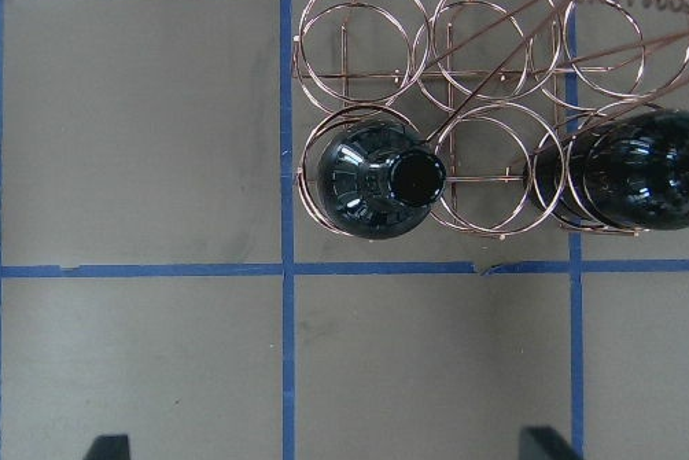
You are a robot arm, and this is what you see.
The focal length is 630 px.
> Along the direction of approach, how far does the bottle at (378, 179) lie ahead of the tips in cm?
15.2
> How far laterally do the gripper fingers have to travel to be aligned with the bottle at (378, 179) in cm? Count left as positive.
-3.8
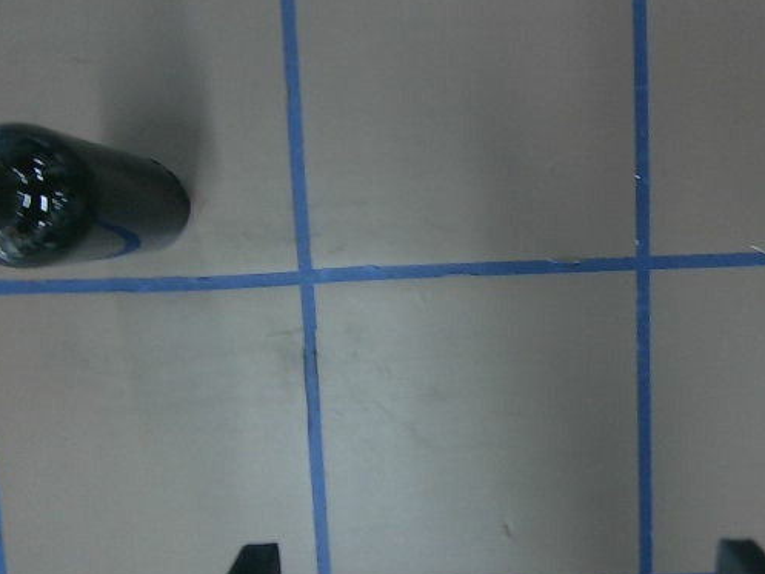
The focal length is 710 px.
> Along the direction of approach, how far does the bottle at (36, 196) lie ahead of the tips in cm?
18.6
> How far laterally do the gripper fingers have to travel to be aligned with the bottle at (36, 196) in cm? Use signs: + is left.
20.3
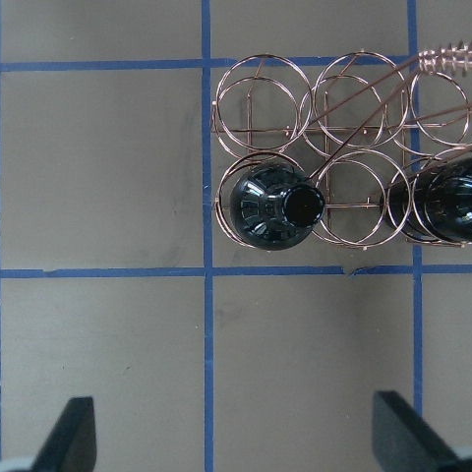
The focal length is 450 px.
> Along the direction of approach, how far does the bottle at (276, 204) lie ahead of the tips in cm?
12.7
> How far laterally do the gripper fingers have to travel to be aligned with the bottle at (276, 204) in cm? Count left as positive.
-3.7
